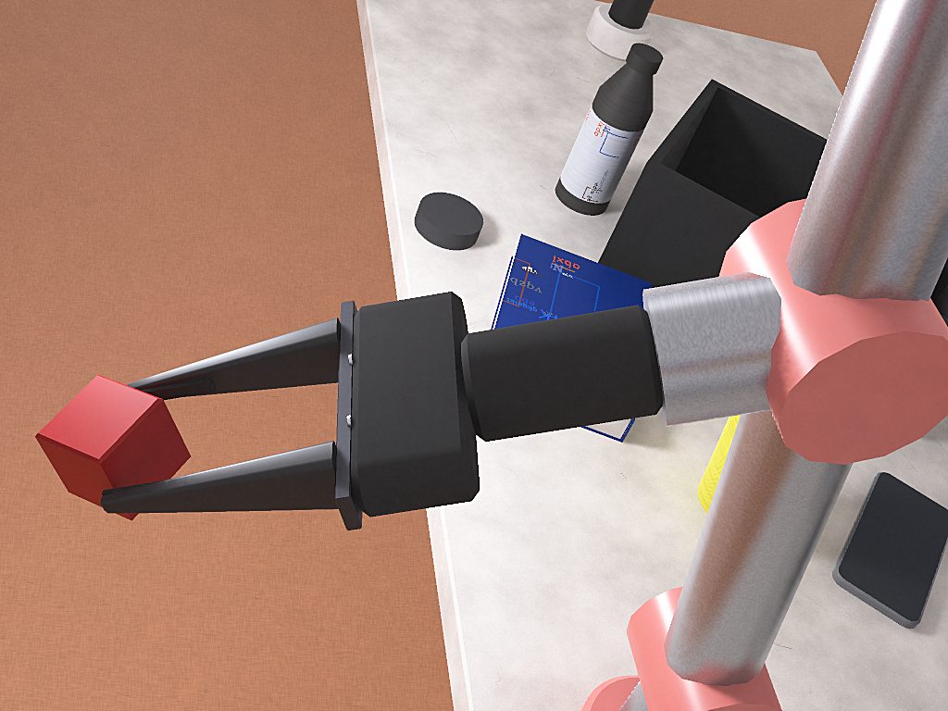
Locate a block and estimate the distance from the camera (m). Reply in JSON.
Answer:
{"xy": [112, 441], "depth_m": 0.494}

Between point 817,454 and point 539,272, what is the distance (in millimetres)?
614

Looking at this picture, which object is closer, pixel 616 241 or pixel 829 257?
pixel 829 257

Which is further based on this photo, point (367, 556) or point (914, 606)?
point (367, 556)

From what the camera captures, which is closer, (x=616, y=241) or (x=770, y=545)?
(x=770, y=545)

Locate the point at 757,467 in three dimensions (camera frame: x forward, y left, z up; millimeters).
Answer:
(573, -126, -50)

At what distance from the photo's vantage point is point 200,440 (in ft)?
5.574

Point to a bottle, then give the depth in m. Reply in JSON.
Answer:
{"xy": [610, 133], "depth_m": 1.161}

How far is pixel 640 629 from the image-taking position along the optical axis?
2.399 ft

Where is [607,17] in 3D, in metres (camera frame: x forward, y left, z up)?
(1.460, -0.151, 0.383)

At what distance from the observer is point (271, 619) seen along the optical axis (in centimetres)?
153.4

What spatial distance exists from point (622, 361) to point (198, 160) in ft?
5.753

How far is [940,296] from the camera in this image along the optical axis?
1.236 meters

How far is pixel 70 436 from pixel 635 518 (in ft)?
1.753

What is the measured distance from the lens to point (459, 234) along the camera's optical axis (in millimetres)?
1105

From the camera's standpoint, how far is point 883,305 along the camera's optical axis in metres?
0.454

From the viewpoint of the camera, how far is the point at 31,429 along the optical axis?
1.627 meters

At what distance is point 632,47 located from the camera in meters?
1.133

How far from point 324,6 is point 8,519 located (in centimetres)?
144.6
